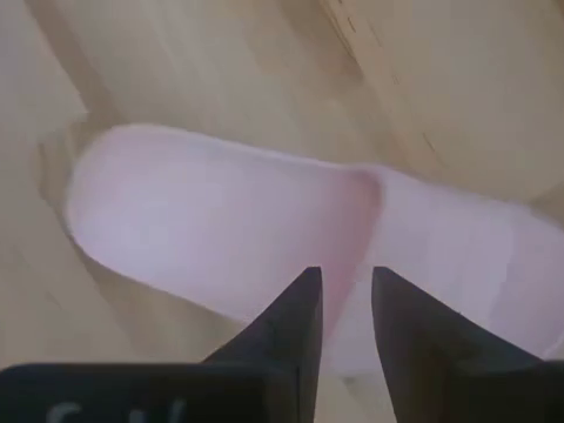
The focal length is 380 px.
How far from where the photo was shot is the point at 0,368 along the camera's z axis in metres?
0.232

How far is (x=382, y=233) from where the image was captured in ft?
0.677

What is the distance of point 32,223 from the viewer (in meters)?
0.226

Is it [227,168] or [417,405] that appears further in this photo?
[227,168]

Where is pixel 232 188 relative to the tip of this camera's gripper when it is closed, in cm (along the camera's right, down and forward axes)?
(-4.7, -3.2, 10.6)

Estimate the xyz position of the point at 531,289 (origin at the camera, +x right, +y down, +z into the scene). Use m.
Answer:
(0.139, 0.044, 0.200)

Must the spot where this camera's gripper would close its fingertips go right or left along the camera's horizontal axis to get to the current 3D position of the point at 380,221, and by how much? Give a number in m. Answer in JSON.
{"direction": "right", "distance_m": 0.034}

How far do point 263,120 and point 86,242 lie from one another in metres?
0.121

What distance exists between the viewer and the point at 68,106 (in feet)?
0.727

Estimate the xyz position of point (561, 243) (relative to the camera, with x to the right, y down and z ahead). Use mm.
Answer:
(156, 18, 198)

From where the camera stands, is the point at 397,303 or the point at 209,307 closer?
the point at 397,303

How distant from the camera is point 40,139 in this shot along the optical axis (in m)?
0.224

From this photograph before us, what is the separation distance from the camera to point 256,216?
0.699 feet

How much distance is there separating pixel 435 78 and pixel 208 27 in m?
0.127

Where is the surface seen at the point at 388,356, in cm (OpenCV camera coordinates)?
(2.6, 3.5, 9.0)

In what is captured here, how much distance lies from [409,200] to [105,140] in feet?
0.562

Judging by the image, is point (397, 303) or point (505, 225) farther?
point (505, 225)

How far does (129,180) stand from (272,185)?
79 mm

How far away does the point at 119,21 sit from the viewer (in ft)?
0.713

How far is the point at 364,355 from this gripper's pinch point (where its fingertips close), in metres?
0.121

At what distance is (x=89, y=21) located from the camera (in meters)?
0.219

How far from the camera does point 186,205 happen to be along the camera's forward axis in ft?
0.710

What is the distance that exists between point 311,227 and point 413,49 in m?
0.112

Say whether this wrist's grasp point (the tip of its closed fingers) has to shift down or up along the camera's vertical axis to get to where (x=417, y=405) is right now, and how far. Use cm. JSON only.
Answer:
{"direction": "down", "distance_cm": 2.0}
